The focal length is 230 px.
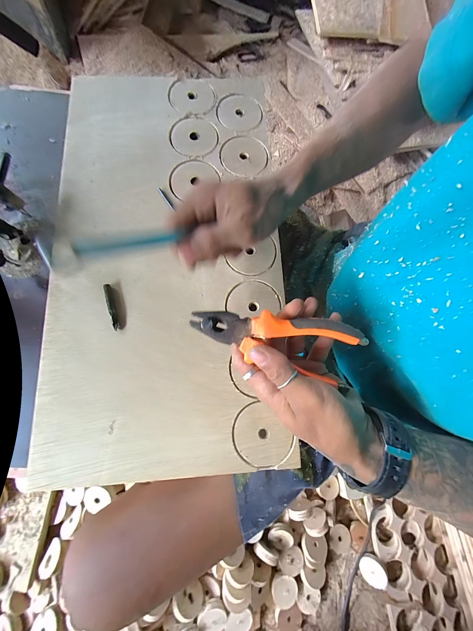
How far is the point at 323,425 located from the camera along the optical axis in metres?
0.167

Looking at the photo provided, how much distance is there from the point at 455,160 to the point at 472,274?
8.3 cm

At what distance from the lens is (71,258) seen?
14.1cm

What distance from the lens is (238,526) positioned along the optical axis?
23.2 centimetres

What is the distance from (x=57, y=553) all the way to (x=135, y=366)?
61.5 centimetres

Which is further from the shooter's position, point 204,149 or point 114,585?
point 204,149

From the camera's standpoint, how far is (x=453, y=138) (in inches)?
6.74

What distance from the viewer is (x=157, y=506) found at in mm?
225

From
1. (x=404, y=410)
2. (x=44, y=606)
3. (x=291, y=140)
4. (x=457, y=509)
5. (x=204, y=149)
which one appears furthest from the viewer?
(x=291, y=140)

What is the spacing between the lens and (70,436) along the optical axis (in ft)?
0.757

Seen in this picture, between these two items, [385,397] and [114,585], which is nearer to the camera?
[114,585]

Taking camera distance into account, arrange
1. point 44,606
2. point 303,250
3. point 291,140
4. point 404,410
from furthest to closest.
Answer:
point 291,140 → point 44,606 → point 303,250 → point 404,410

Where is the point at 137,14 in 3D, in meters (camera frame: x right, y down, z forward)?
(-0.367, -1.121, 0.846)

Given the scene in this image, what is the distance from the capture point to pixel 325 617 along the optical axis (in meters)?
0.599

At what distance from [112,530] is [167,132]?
1.529 feet

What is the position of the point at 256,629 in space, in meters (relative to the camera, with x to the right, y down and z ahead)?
(0.049, 0.774, 0.560)

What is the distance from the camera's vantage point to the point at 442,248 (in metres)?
0.180

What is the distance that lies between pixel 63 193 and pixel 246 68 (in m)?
1.065

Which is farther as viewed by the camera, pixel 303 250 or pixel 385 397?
pixel 303 250

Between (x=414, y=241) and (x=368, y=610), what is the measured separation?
3.243ft

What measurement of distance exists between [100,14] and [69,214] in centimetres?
115.0

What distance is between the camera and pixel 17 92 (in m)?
0.342

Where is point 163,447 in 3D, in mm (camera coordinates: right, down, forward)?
(-74, 133, 230)
